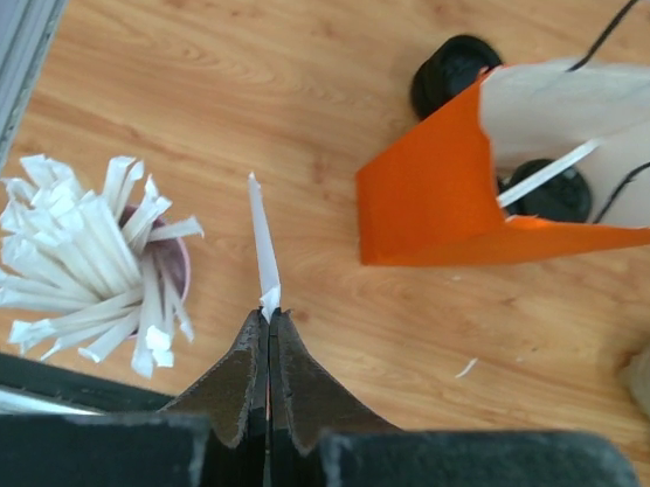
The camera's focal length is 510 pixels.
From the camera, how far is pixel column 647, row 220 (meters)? 0.478m
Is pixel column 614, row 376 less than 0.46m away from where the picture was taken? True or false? false
